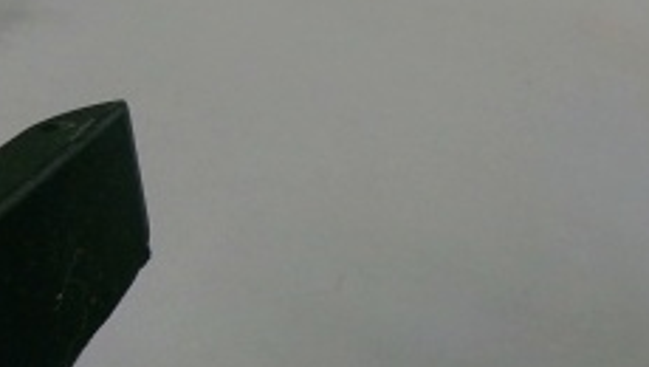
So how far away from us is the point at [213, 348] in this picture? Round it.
about 7 inches
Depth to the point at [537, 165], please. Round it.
about 8 inches
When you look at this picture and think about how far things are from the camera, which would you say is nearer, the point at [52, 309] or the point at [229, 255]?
the point at [52, 309]
